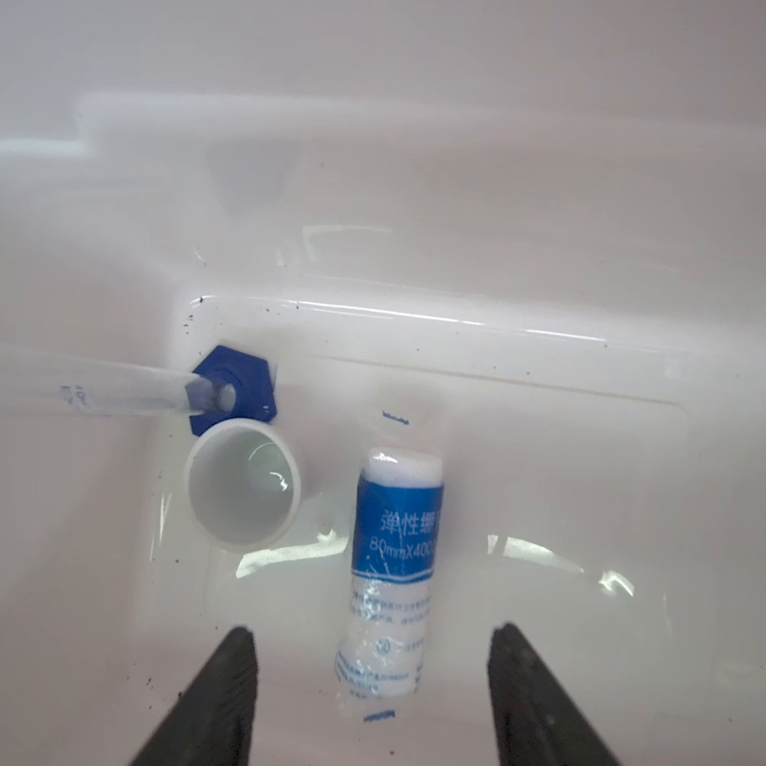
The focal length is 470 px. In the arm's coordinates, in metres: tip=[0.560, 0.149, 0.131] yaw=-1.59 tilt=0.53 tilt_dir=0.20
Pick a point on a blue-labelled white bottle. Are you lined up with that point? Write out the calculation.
Blue-labelled white bottle: pixel (395, 569)
Spot straight below the gripper: (389, 545)
Offset right in the picture ≈ 0.002 m
Offset up in the picture ≈ -0.008 m
Picture right, in the arm's axes = (cos(yaw), sin(yaw)) = (cos(-1.59), sin(-1.59)) = (-0.019, -1.000)
Picture up, in the arm's axes = (-sin(yaw), cos(yaw)) = (1.000, -0.019)
Move = offset right × picture right + offset up × picture up = 0.002 × (-0.019, -1.000) + (-0.008) × (1.000, -0.019) = (-0.008, -0.002) m
Goal = tip + move = (0.560, 0.149) + (-0.008, -0.002) = (0.552, 0.147) m
Length of the move = √((-0.008)² + (-0.002)²) = 0.008 m
Lined up (within 0.02 m)? 0.008 < 0.02, so yes
